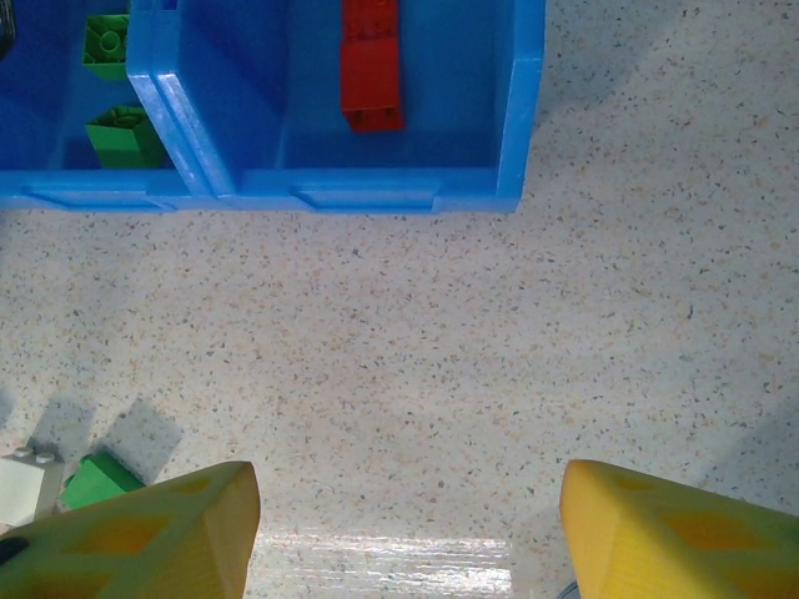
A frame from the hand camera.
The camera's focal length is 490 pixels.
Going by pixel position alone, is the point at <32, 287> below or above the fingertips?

above

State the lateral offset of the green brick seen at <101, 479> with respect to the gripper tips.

left: 7.2 in

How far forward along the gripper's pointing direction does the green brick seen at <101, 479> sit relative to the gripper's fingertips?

around 5.7 in

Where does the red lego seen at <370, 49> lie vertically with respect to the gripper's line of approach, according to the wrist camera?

up: 3.1 in

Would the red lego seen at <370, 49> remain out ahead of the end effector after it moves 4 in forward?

yes

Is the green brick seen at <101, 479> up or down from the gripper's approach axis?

down

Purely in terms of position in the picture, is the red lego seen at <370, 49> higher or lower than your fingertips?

higher

